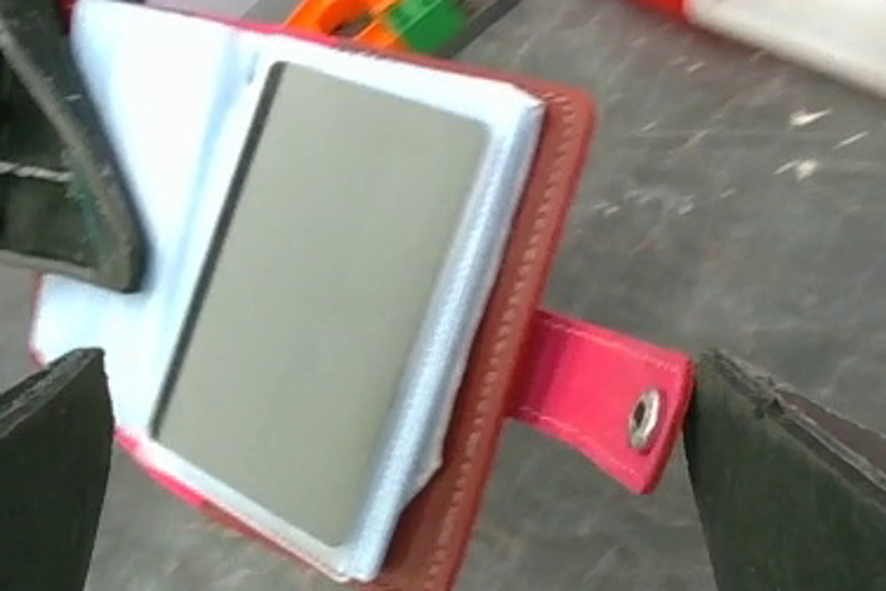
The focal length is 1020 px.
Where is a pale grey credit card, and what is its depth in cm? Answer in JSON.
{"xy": [359, 168], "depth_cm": 19.7}
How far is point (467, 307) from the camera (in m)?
0.183
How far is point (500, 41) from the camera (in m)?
0.515
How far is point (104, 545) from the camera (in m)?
0.436
